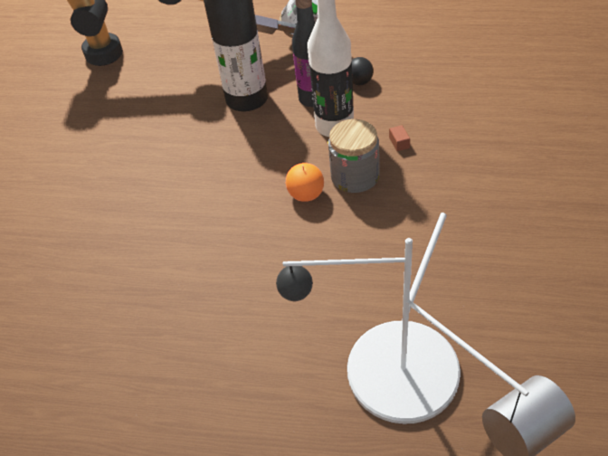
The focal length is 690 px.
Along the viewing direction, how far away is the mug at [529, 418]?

0.78 meters

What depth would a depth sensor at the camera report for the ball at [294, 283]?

0.78 meters

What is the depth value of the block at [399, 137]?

1.27 meters

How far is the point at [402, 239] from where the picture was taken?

1.15 meters

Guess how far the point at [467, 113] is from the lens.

1.34 meters

